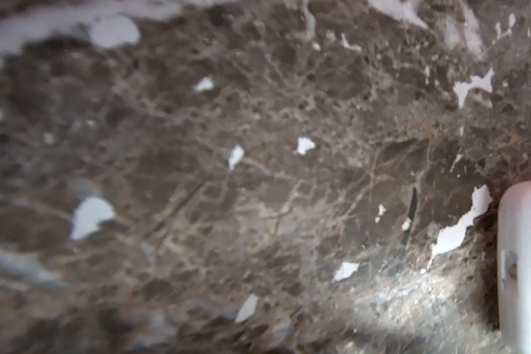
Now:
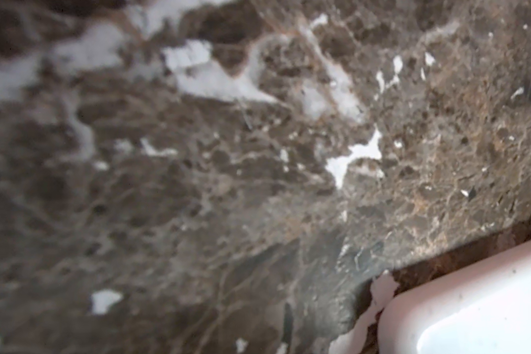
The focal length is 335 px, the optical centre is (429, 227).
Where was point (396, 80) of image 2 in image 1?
[509, 32]
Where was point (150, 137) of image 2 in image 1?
[347, 33]
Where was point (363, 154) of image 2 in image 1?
[479, 85]
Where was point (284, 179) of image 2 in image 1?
[425, 89]
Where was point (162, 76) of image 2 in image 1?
out of view
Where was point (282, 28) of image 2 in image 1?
out of view
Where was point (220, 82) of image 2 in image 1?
[394, 4]
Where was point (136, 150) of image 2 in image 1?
[337, 41]
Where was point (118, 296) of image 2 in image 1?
[312, 145]
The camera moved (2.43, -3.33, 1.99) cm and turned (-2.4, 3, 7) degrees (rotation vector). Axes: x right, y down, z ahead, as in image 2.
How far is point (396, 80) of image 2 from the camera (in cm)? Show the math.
Same point in image 1: (509, 32)
Lens distortion: small, but non-square pixels can throw off triangulation
Estimated depth ~ 10.1 cm
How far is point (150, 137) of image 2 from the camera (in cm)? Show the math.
Same point in image 1: (347, 33)
Lens distortion: small, but non-square pixels can throw off triangulation
Estimated depth ~ 7.0 cm
